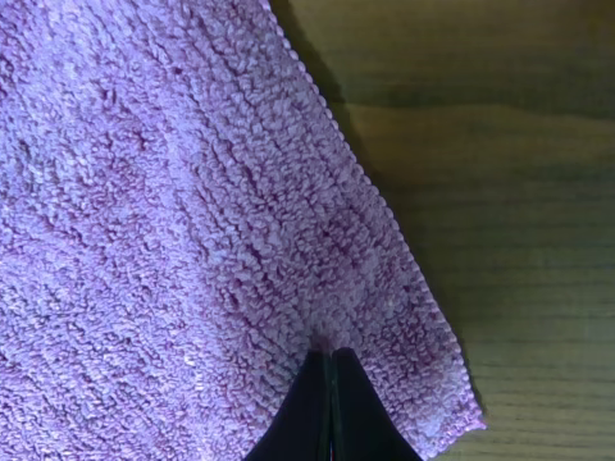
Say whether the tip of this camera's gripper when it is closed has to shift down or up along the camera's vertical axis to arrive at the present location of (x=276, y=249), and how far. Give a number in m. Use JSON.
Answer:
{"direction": "up", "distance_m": 0.030}

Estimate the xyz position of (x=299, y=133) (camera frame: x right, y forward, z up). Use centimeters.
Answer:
(-0.2, 9.3, 2.2)

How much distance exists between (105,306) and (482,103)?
4.08 inches

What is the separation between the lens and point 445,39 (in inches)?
3.41

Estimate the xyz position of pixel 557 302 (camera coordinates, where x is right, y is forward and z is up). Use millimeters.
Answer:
(60, 96, -17)

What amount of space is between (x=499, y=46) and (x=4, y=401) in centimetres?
15.5

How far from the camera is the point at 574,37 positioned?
8.3cm

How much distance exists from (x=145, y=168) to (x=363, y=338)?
0.065 meters

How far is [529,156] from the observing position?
3.53 inches

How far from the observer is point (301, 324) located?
102 mm

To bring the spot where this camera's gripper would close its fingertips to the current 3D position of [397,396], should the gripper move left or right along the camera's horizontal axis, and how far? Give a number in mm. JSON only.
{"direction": "right", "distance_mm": 19}

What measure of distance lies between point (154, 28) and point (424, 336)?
0.093 m

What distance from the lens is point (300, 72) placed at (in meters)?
0.090

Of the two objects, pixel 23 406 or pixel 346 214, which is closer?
pixel 346 214

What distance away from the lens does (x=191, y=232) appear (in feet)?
0.324

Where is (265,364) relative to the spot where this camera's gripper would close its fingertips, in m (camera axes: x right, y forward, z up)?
(-0.014, 0.009, 0.001)

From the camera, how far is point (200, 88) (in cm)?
9.0

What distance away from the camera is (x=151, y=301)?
0.107 meters

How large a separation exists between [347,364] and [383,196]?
3.8 centimetres

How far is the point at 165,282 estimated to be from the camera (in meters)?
0.104

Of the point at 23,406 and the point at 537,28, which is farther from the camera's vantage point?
the point at 23,406

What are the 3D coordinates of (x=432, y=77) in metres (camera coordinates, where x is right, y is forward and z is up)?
(0.027, 0.089, 0.033)

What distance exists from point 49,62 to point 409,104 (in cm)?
8.1

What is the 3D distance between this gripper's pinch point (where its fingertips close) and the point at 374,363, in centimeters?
1.5

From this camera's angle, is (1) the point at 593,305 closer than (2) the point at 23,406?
Yes
